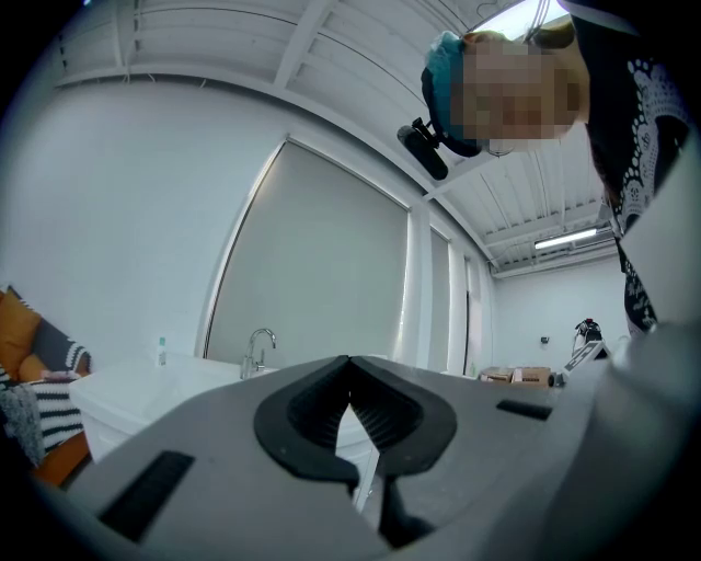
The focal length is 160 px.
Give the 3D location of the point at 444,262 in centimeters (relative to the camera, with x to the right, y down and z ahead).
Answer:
(134.8, -19.4, 208.6)

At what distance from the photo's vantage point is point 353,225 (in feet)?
4.42

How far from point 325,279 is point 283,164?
0.95m

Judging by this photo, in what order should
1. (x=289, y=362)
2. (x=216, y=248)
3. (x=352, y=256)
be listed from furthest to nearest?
(x=352, y=256) > (x=289, y=362) > (x=216, y=248)

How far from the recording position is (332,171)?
132.6 centimetres

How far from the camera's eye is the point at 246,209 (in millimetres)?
907

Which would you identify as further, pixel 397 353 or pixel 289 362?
pixel 397 353

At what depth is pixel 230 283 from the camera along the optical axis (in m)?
0.82

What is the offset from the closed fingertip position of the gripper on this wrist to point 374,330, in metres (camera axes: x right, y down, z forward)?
(0.218, 0.388, 1.196)

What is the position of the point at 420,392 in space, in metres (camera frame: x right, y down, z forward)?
(0.033, 0.052, 0.062)

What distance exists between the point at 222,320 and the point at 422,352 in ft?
5.15

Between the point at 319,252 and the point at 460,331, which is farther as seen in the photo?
the point at 460,331

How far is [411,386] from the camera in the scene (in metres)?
0.07

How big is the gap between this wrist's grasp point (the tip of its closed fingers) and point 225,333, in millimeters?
975

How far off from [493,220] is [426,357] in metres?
2.30

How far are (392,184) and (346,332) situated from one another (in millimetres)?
1482

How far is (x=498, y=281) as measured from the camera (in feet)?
9.30

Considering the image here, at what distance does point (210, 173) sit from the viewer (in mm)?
708

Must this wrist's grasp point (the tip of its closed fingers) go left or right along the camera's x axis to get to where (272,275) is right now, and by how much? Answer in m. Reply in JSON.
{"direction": "left", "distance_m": 0.460}

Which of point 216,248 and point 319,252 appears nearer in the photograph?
point 216,248

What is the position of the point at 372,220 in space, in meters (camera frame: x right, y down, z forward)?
(0.247, -0.519, 1.485)

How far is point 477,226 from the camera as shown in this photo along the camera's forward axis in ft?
7.20

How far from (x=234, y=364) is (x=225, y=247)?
0.63 m

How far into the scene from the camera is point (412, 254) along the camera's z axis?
165.4 centimetres

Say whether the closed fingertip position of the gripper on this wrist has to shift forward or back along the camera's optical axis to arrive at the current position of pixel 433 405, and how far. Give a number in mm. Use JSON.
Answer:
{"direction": "back", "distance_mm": 58}

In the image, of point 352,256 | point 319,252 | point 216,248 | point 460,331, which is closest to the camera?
point 216,248

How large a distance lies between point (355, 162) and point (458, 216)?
60.92 inches
